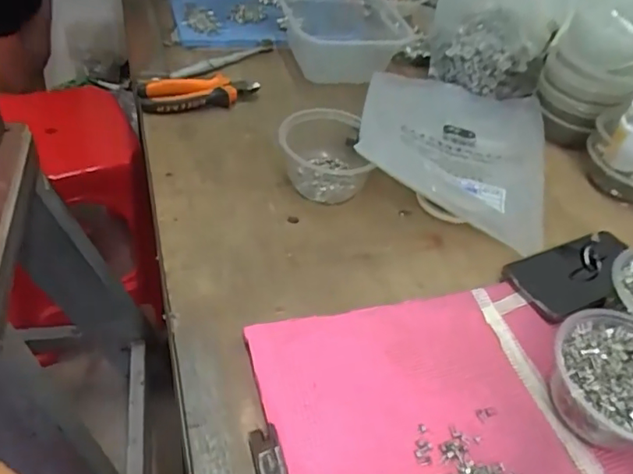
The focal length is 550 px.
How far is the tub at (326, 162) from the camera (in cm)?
61.3
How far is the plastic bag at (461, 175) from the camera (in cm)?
65.3
